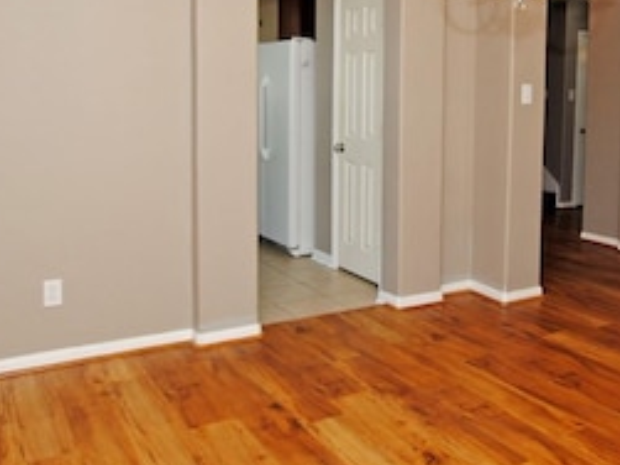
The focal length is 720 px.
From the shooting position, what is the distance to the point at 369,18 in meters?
4.64

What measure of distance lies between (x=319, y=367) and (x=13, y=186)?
1.62m

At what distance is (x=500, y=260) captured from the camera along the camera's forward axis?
4465 millimetres

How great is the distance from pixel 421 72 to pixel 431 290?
1.35 meters

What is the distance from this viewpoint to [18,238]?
345cm

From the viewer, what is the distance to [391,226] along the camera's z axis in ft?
14.4

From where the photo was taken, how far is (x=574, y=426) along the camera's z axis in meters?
2.86

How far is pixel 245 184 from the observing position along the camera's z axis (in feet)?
12.5

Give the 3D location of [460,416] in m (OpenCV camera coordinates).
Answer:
(0.63, 0.74, 3.00)

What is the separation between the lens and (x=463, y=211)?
15.1 feet

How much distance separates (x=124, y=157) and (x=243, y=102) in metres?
0.64

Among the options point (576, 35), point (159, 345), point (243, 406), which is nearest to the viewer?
point (243, 406)

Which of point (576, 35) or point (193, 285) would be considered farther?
point (576, 35)

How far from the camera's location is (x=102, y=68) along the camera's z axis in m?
3.45

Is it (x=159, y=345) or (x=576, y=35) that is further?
(x=576, y=35)

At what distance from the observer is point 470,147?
4.54 m

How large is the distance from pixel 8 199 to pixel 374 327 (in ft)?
6.42

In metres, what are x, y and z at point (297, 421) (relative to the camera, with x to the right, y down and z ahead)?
(-0.03, 0.74, 3.01)

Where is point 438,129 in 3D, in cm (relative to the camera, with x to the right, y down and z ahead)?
(80, -64, 433)

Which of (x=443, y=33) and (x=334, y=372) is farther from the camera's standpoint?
(x=443, y=33)

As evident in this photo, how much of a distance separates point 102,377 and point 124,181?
2.95ft

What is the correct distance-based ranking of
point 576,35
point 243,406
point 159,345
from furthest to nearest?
1. point 576,35
2. point 159,345
3. point 243,406

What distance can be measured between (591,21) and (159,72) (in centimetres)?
423
